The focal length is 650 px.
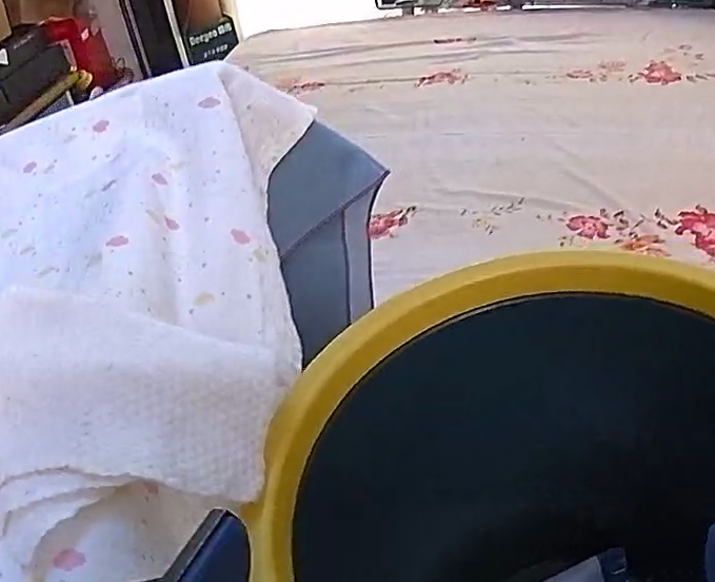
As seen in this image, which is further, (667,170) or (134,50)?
(134,50)

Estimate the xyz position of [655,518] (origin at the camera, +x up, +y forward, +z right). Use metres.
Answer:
(-0.123, 0.310, 0.160)

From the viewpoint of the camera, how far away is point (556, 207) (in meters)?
1.107

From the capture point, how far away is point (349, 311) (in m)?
0.496

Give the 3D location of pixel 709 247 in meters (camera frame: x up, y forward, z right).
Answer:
(0.081, 0.943, 0.567)

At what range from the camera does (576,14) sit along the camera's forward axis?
1.926 meters

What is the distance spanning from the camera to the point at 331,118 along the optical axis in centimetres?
158.2

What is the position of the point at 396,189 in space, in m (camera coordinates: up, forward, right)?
(0.198, 1.252, 0.073)

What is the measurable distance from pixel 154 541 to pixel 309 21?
273.7 cm

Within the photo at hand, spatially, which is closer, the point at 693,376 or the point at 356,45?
the point at 693,376

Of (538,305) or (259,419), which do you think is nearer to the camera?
(259,419)

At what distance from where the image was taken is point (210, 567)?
0.097m

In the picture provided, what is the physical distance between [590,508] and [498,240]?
75.7 centimetres

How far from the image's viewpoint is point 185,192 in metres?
0.305

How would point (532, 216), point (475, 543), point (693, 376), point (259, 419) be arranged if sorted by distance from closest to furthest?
point (259, 419)
point (693, 376)
point (475, 543)
point (532, 216)

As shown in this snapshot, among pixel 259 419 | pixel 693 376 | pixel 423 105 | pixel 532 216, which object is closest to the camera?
pixel 259 419

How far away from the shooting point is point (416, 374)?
272mm

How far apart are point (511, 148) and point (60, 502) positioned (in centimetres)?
125.3

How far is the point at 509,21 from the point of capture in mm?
1965

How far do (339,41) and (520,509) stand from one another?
6.572ft

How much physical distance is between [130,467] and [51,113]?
208.7cm

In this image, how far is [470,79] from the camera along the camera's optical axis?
1.618 m

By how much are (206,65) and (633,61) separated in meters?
1.533
